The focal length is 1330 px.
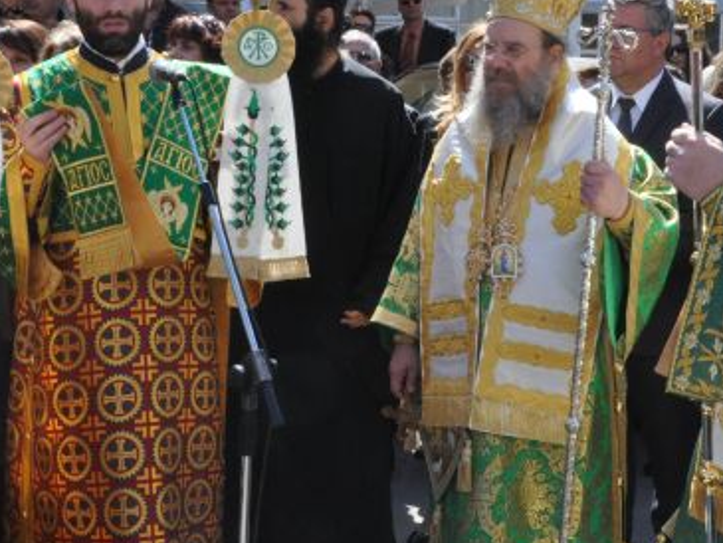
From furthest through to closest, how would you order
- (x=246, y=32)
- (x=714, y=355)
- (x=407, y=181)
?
(x=407, y=181) > (x=246, y=32) > (x=714, y=355)

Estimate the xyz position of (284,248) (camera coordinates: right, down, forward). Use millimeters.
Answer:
(-227, -69, 3968)

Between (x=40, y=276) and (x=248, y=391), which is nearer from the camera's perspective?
(x=248, y=391)

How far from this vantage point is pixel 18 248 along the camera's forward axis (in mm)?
3811

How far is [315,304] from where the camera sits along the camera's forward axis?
15.9ft

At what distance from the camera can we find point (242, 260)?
394cm

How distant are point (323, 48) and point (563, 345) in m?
1.59

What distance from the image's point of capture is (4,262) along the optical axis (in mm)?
3815

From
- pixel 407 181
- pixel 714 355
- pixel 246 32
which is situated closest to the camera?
pixel 714 355

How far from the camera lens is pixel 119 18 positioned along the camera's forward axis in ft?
13.0

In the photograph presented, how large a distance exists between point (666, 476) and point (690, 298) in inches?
92.7

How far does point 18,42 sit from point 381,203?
171 cm

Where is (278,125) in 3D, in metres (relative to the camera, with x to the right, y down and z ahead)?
(-0.24, -0.43, 3.94)

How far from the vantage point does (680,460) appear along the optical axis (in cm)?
491

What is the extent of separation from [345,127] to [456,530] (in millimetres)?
1575

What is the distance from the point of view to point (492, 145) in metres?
4.02

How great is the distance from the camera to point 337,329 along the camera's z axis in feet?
16.0

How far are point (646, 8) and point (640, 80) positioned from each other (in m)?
0.28

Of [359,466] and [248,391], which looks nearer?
[248,391]

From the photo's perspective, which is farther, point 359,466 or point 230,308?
point 359,466

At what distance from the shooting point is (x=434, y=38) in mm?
10262

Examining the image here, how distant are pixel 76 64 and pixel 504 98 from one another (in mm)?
1282

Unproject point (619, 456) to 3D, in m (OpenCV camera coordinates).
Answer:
(0.79, 0.57, 4.09)
